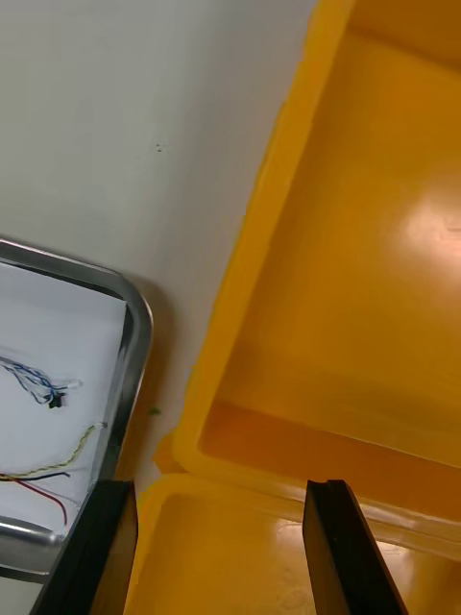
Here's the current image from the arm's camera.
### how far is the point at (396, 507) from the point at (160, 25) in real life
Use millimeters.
338

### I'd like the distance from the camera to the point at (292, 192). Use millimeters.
256

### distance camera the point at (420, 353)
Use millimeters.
286

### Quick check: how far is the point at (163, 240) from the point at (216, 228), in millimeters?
38

